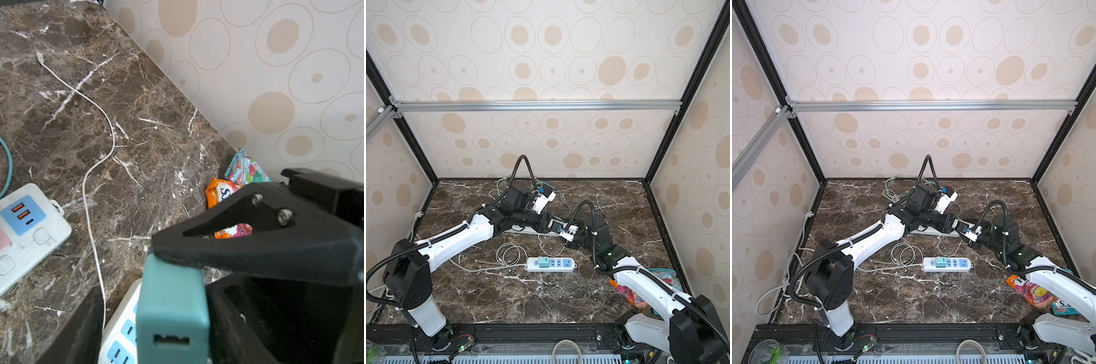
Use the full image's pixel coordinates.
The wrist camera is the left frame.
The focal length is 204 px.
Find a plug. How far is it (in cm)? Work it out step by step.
Position in the image: (172, 314)
Opposite edges: (137, 309), (207, 309)
Size in pixels = 207 − 137 = 70 px
Physical size ≈ 2.5 cm
Distance from the camera = focal length × physical size / size in pixels = 204 × 2.5 / 70 = 7.3 cm
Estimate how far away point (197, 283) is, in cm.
8.1
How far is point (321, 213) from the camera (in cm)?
8.7
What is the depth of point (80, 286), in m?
0.261
